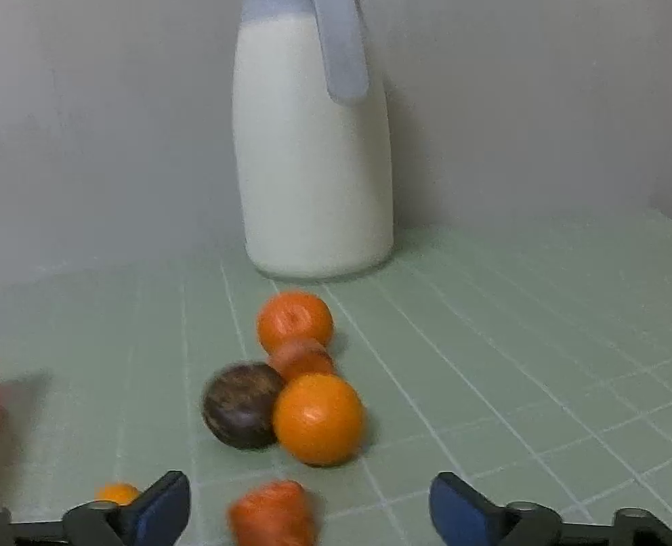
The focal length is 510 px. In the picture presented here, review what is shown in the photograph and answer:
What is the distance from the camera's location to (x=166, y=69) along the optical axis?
1.368ft

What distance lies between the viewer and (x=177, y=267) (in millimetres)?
450

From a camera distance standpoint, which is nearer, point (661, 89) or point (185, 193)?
point (185, 193)

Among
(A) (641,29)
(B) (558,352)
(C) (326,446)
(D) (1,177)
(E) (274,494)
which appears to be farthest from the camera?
(A) (641,29)

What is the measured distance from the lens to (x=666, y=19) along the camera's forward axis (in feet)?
1.71

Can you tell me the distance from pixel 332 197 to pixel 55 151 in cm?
26.6

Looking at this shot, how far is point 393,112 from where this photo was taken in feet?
1.59

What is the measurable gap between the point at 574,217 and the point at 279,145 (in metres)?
0.38

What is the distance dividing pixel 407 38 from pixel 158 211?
0.29 m

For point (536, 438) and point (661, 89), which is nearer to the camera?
point (536, 438)

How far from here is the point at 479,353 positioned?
281 millimetres

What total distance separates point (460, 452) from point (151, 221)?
0.36m

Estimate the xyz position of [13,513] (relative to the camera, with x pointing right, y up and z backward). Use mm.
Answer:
(-143, -100, -170)

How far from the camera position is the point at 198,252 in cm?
47.9

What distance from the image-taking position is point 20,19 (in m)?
0.36

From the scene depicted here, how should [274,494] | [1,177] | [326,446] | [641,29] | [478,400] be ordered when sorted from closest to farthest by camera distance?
[274,494] < [326,446] < [478,400] < [1,177] < [641,29]

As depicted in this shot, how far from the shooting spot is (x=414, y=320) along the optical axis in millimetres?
323

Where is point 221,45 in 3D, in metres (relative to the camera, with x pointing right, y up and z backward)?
(-0.101, 0.212, -0.423)

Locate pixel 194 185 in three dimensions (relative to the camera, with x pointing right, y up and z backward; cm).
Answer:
(-13.0, 8.5, -45.8)

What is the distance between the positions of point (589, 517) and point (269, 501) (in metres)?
0.12

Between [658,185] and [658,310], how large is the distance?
37.9 cm

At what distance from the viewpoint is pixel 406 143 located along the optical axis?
1.629 ft
